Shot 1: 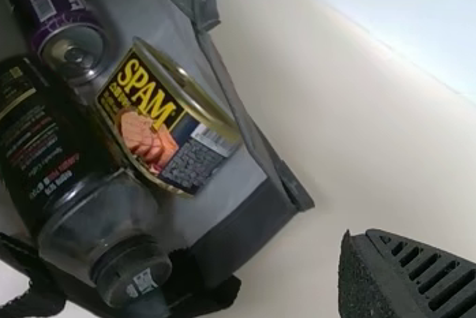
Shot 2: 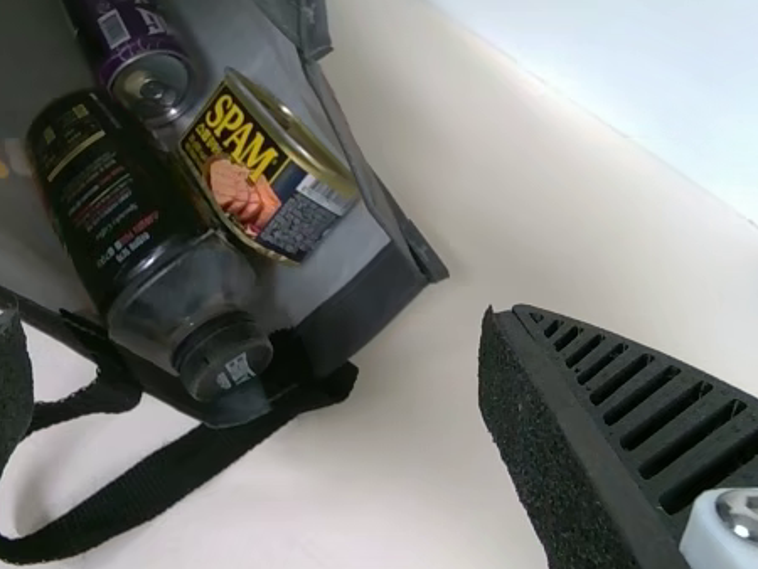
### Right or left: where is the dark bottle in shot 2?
Left.

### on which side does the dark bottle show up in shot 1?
Left.

